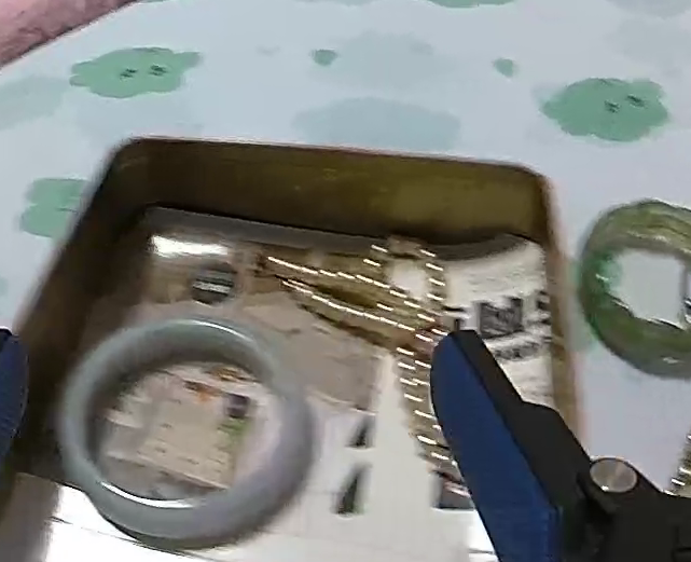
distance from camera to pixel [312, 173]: 8.7 inches.
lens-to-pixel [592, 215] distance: 9.9 inches.
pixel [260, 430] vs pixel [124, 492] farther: Pixel [260, 430].
